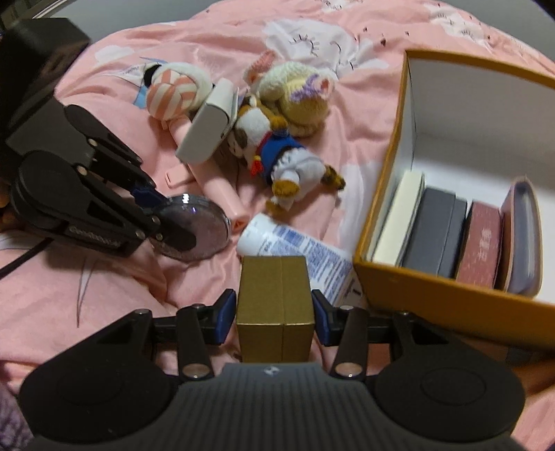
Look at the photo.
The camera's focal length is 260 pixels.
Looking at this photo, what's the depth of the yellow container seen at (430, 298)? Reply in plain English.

The z-distance from the camera to the yellow container seen at (430, 298) is 4.7 in.

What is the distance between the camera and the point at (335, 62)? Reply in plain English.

The point at (335, 62) appears at a camera distance of 13.3 in.

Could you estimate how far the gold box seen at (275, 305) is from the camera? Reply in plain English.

From the viewpoint of this photo, the gold box seen at (275, 305) is 5.0 in away.

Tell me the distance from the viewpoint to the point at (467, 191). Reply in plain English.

Measured from the camera, the point at (467, 191) is 8.2 in away.

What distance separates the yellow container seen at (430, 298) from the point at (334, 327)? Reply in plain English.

The point at (334, 327) lies at a distance from the yellow container seen at (430, 298) of about 2.6 in.

